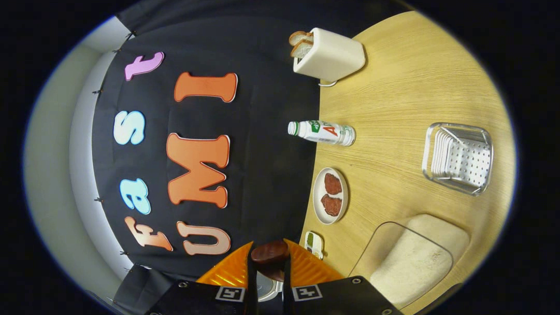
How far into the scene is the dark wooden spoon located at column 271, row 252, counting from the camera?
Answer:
103 mm.
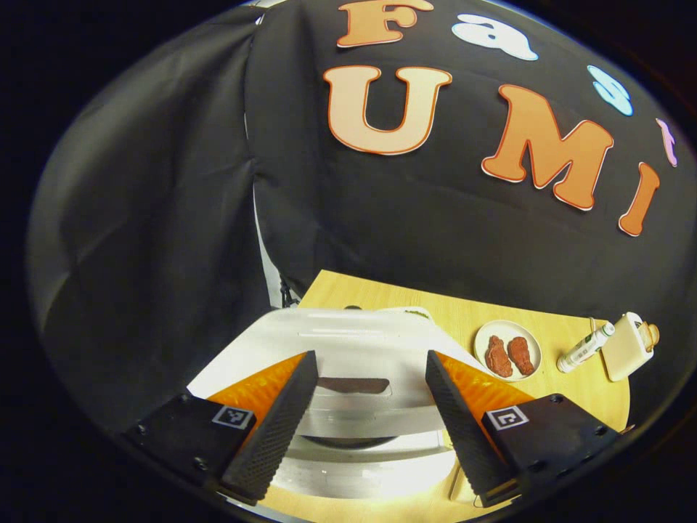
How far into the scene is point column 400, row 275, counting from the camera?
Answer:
774 mm.
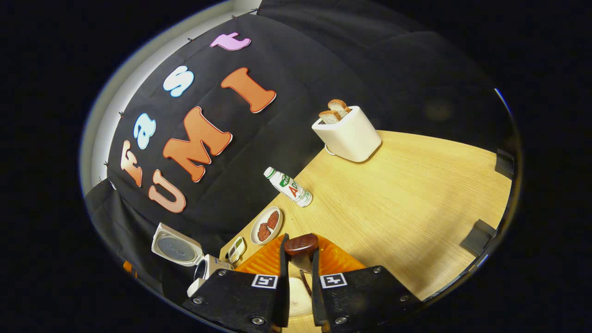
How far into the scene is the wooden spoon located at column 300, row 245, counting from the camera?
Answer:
106 mm.
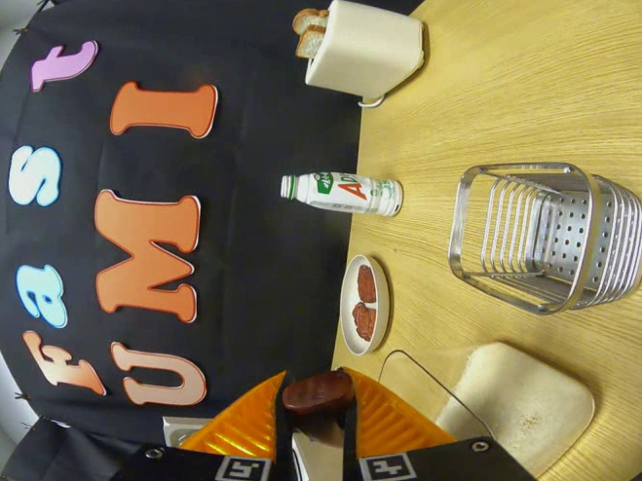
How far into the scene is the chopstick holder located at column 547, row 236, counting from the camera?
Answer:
218 mm.
